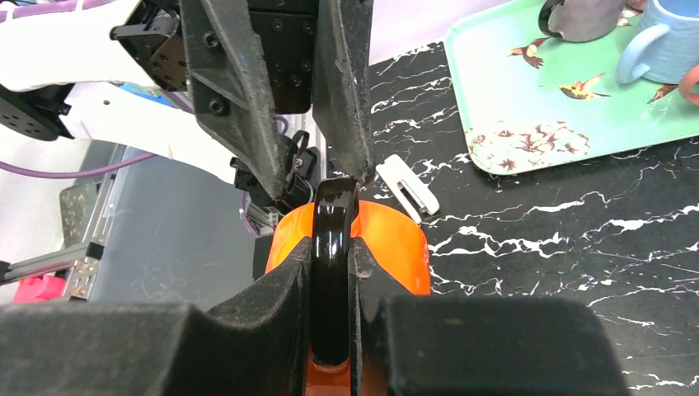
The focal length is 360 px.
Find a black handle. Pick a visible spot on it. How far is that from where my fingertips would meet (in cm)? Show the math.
Where the fingertips would meet: pixel (331, 244), depth ≈ 14.9 cm
Black handle: pixel (335, 210), depth ≈ 13.2 cm
Forward = object depth - fingertip depth = 13.2 - 14.9 = -1.7 cm
Right of the fingertips ≈ 0.3 cm
Down from the fingertips ≈ -1.4 cm
Straight-line distance = sqrt(forward^2 + right^2 + down^2) = sqrt((-1.7)^2 + 0.3^2 + (-1.4)^2) = 2.2 cm
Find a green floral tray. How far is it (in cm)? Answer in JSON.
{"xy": [549, 111], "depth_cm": 46.0}
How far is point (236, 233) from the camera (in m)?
0.586
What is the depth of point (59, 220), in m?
2.075
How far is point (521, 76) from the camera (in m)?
0.502
